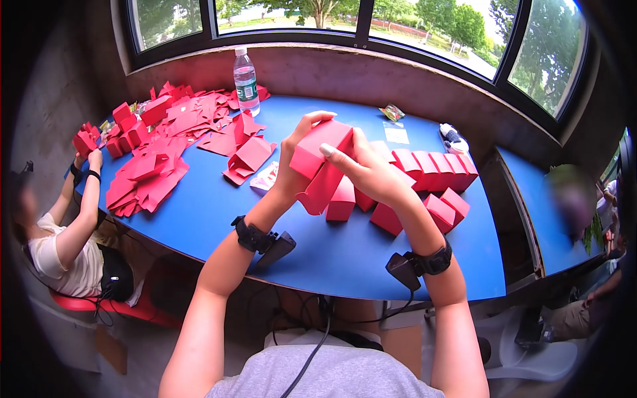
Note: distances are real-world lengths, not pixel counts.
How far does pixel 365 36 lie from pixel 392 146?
39.6 cm

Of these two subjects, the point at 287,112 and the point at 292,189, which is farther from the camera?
the point at 287,112

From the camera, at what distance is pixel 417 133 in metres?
0.59

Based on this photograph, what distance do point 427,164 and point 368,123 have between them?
24.9 cm

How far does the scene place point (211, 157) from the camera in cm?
48.4

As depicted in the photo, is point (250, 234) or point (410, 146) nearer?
point (250, 234)

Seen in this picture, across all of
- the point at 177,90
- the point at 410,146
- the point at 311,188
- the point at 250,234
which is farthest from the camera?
the point at 177,90

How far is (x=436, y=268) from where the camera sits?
238 mm

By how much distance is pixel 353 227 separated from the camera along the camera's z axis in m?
0.40

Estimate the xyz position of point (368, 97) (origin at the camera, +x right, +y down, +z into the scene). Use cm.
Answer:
(16.6, -32.6, 66.5)

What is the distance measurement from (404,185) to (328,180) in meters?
0.10

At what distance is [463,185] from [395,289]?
298 millimetres

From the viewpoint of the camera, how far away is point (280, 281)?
0.33 meters

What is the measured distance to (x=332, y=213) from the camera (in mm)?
381

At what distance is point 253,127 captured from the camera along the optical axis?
1.704 ft

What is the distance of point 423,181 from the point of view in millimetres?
399

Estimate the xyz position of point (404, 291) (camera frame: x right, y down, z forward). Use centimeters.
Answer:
(15.5, 19.0, 32.4)

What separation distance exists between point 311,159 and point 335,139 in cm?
4.1

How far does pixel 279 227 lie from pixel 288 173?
0.501ft

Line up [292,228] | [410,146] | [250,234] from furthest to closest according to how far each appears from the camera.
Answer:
[410,146] → [292,228] → [250,234]

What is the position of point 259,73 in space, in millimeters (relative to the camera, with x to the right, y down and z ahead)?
(-225, -418, 631)

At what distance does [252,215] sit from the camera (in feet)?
0.94

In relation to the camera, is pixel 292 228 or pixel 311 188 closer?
pixel 311 188
